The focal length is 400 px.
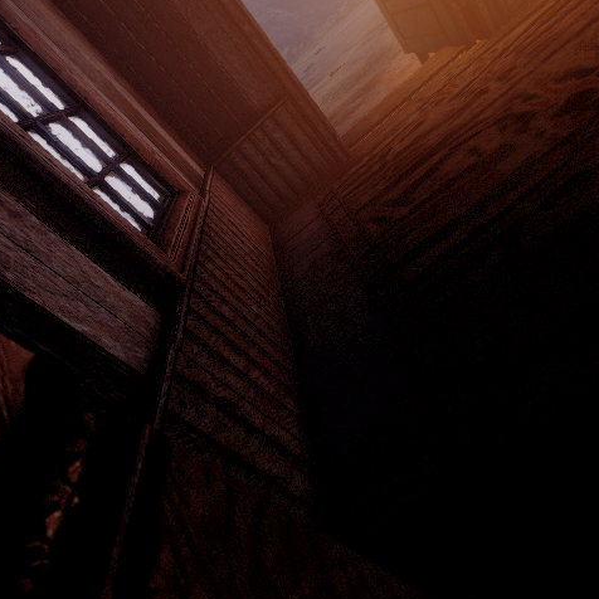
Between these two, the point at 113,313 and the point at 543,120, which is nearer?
the point at 113,313

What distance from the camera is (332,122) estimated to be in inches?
359

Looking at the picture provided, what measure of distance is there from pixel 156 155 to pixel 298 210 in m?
1.71

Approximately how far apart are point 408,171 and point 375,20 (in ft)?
48.0

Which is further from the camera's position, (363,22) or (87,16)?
(363,22)

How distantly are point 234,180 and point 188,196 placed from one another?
59.6 inches

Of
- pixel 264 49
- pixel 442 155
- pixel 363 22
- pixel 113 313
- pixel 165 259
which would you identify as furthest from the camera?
pixel 363 22

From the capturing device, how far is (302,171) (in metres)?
4.02

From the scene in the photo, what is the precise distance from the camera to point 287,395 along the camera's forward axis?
1.97m

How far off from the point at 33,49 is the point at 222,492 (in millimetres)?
2553

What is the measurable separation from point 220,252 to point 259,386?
40.7 inches

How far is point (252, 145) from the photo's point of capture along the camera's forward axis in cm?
382

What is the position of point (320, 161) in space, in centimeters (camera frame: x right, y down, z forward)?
(20, -138, 399)

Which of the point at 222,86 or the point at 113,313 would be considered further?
the point at 222,86

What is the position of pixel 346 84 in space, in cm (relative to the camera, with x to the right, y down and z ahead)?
(124, -567, 1055)

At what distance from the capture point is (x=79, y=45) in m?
2.97

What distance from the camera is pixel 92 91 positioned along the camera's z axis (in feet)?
7.56

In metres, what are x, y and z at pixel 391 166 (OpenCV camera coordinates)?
(0.72, -1.05, 3.17)

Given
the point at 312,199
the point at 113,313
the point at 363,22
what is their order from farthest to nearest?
1. the point at 363,22
2. the point at 312,199
3. the point at 113,313

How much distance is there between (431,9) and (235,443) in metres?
4.36

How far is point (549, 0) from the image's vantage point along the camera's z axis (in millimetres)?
3271

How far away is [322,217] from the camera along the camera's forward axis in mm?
3483

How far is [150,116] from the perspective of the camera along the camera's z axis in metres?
3.34
